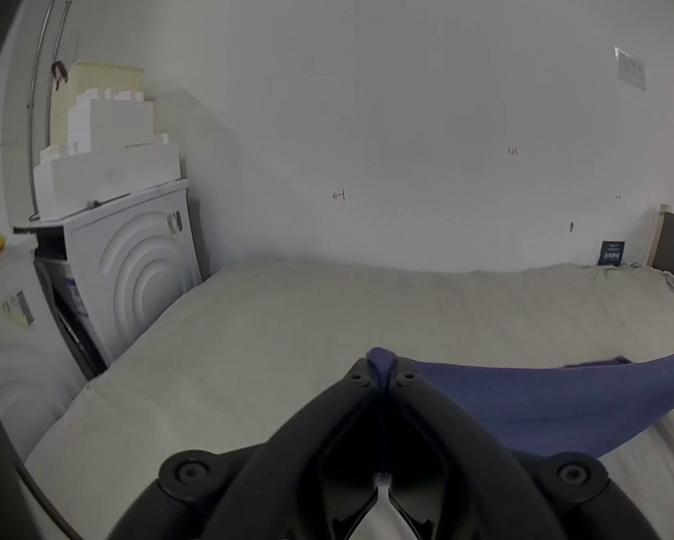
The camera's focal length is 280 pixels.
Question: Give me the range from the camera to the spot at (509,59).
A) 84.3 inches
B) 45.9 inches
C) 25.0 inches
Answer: C

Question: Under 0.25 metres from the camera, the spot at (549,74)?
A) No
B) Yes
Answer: A

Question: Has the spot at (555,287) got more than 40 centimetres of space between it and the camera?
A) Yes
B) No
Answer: A

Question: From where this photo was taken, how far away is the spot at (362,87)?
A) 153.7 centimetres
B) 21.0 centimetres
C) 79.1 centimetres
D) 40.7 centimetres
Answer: C

